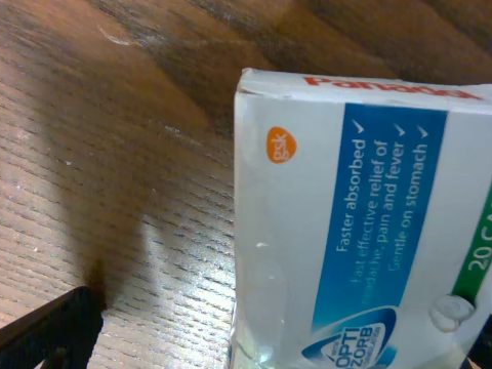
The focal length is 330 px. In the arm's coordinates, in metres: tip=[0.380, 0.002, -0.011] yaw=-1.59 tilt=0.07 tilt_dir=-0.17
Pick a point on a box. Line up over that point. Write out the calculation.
Box: at (380, 204)
Where the gripper would land: (247, 297)
Error right in the image: about 0.019 m
Error up in the image: about 0.046 m
Image right, in the arm's axes = (cos(yaw), sin(yaw)) = (cos(-1.59), sin(-1.59)) = (-0.019, -1.000)
Image up, in the arm's axes = (-sin(yaw), cos(yaw)) = (1.000, -0.019)
Move = error right * image right + error up * image up = 0.019 * (-0.019, -1.000) + 0.046 * (1.000, -0.019) = (0.046, -0.020) m
Goal = tip + move = (0.380, 0.002) + (0.046, -0.020) = (0.426, -0.018) m
Length of the move = sqrt(0.046^2 + (-0.020)^2) = 0.050 m
Already lined up (within 0.02 m)? 0.050 >= 0.02, so no
